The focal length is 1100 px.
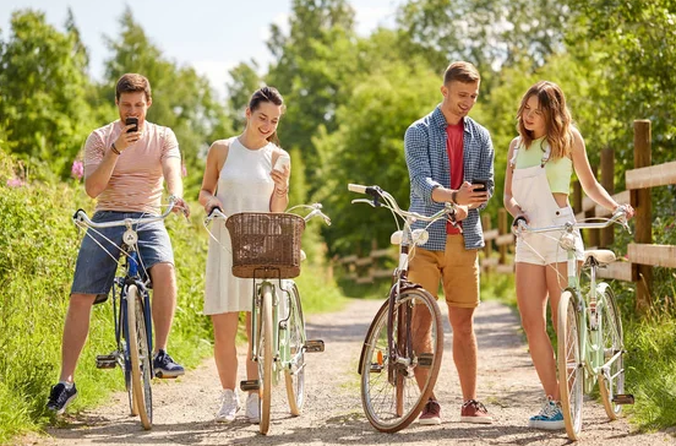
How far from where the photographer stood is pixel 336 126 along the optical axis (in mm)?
54414

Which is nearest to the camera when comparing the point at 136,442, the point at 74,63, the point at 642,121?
the point at 136,442

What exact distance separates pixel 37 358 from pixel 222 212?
1.62 metres

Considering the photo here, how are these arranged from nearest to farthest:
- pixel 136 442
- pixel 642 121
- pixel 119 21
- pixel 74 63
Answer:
pixel 136 442 < pixel 642 121 < pixel 74 63 < pixel 119 21

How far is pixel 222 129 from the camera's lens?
190 feet

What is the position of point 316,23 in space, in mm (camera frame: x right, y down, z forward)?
(-1147, -10649, 58828)

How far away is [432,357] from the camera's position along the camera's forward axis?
19.1ft

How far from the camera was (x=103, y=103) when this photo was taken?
49704mm

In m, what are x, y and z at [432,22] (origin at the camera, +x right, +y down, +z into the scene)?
(4.50, -9.49, 52.12)

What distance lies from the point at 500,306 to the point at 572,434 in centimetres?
1231

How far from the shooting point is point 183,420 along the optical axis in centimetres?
654

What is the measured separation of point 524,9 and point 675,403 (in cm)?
4676

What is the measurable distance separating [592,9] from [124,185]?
33.8 ft

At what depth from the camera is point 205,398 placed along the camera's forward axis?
7.46m

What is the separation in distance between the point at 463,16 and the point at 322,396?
45720 millimetres

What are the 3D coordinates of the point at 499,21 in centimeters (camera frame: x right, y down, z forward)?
(755, -944, 5153)

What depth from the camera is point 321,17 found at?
59142mm

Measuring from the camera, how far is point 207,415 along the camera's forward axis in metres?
6.73

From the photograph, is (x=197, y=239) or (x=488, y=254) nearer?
(x=197, y=239)

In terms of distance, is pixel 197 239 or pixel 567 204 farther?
pixel 197 239

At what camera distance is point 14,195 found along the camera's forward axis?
29.6 ft

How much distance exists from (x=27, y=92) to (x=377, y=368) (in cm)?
3422

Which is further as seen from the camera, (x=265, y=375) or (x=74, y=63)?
(x=74, y=63)
